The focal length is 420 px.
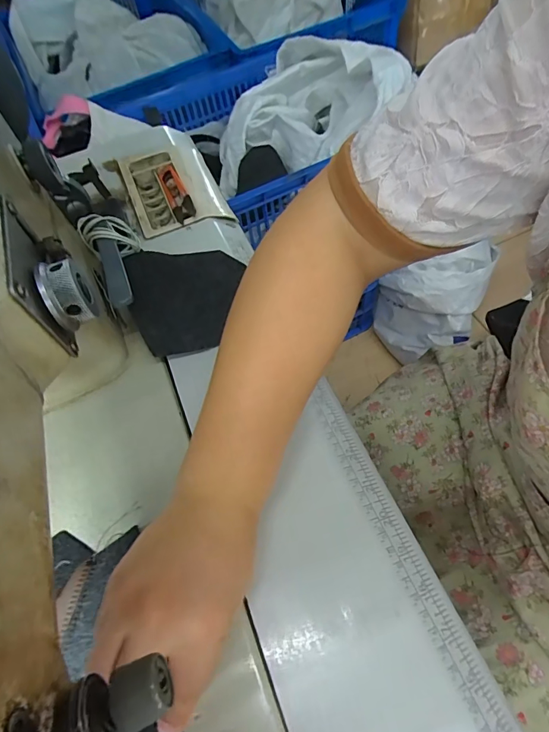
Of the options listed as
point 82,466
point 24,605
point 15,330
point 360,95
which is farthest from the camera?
point 360,95

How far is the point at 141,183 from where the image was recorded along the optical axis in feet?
1.663

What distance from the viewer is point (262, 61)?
0.884 m

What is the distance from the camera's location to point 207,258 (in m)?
0.398

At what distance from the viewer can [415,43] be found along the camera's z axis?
125.9 centimetres

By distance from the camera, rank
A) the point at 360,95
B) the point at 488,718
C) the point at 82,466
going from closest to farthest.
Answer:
the point at 488,718
the point at 82,466
the point at 360,95

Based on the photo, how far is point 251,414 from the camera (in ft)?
0.880

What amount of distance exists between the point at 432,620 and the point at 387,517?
0.066 meters

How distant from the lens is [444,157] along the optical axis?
220 millimetres

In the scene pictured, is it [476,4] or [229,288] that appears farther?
[476,4]

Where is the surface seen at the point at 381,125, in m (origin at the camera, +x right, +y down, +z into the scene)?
(0.061, -0.137, 0.239)

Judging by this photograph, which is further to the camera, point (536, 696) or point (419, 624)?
point (536, 696)

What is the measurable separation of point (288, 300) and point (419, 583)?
205 mm

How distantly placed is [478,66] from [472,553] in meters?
0.426

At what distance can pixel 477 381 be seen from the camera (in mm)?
450

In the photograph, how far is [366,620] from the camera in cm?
26.0

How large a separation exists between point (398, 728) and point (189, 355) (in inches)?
11.28

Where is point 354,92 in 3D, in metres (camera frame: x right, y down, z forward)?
(0.141, -0.482, 0.736)

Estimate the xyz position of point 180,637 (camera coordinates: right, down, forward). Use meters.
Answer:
(-0.046, 0.134, 0.206)

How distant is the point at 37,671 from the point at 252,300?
213 millimetres

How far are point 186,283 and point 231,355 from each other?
14.1cm

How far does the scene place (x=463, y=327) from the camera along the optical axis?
100.2cm

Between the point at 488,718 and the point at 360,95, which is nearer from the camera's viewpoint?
the point at 488,718
